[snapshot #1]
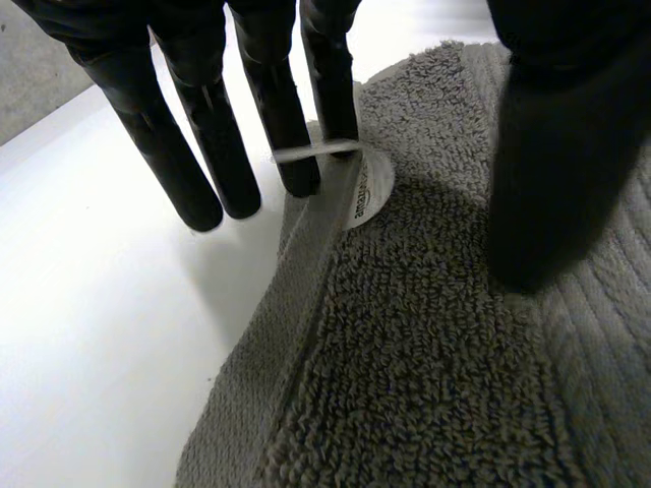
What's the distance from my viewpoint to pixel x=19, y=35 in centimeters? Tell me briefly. About 48.9 cm.
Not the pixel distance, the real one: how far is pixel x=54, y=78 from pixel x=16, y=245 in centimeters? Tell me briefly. Approximately 34.1 cm.
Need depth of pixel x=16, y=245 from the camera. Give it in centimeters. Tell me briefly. Roughly 30.1 cm.
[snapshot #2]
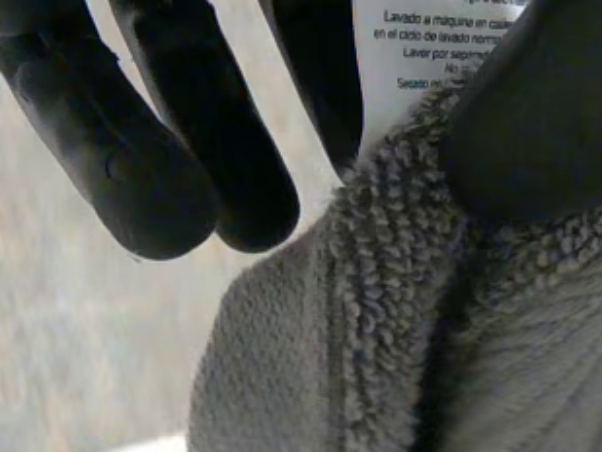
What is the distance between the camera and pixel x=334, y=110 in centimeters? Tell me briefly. It's 15.3 cm away.
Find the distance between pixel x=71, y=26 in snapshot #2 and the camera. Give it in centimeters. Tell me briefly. I'd estimate 12.9 cm.
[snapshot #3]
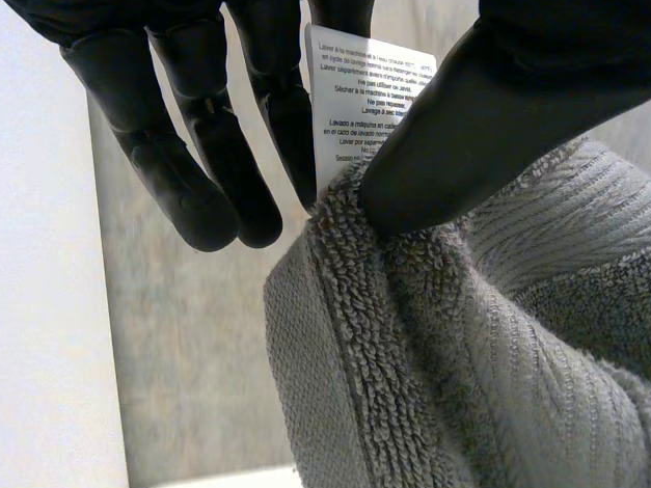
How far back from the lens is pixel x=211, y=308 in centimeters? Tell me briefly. Depth: 66.3 cm.
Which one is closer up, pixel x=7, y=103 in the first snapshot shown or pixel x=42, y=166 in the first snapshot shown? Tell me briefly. It's pixel x=42, y=166 in the first snapshot shown.
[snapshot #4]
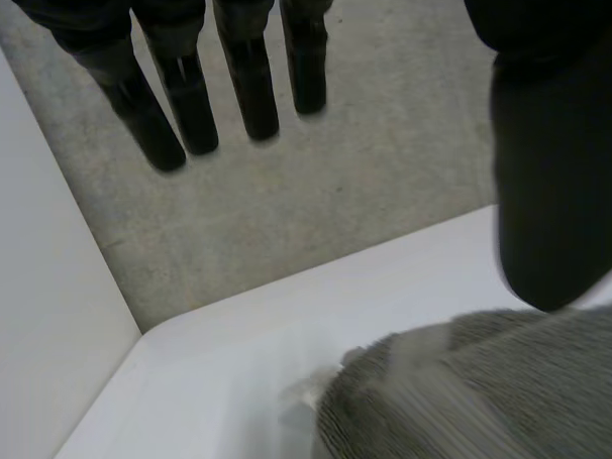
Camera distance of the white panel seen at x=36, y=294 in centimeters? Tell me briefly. Roughly 41.6 cm from the viewpoint.
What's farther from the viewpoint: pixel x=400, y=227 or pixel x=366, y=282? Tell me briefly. I think pixel x=400, y=227.
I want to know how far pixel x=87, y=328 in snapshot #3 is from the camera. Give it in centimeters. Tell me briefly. Estimated at 57.3 cm.
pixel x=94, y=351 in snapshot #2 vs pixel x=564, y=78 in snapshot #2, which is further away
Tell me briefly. Pixel x=94, y=351 in snapshot #2 sits farther back.
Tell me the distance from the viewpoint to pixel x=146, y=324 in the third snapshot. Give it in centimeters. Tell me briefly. Somewhere near 65.6 cm.
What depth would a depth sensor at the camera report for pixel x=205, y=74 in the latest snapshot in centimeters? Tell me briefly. I'd estimate 54.1 cm.
